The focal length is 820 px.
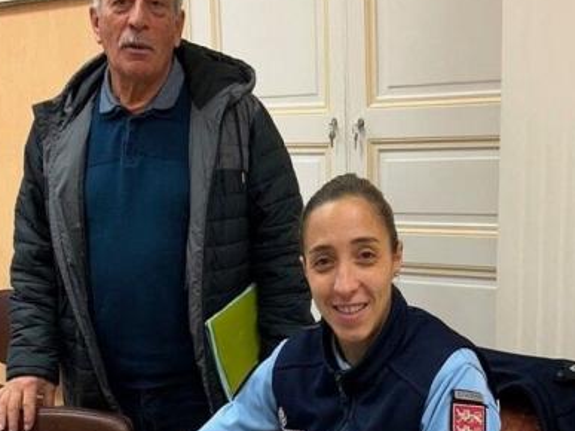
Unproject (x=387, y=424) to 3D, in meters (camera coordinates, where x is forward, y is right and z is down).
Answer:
(1.08, 0.13, 0.27)

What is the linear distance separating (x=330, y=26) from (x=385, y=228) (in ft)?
4.26

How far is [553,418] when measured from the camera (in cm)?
114

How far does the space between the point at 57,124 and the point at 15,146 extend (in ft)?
5.17

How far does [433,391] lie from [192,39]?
71.3 inches

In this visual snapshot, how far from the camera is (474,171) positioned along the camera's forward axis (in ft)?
6.96

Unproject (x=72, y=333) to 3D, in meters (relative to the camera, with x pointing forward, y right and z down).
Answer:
(1.61, -0.42, 0.23)

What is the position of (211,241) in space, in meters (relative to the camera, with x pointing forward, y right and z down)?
(1.51, -0.14, 0.05)

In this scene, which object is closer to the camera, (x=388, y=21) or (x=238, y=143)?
(x=238, y=143)

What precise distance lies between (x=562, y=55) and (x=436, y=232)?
78 cm

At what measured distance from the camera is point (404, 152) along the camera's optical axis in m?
2.22

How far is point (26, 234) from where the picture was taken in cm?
164

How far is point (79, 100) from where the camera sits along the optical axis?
5.32 ft

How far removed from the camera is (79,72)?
1654 millimetres

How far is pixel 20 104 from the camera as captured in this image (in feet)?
10.0

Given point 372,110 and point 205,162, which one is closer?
point 205,162

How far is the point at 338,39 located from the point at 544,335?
1063mm

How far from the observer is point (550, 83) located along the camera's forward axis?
59.7 inches

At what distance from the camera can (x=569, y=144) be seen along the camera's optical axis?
1.51m

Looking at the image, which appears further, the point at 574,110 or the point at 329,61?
the point at 329,61

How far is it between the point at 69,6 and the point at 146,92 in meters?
1.46
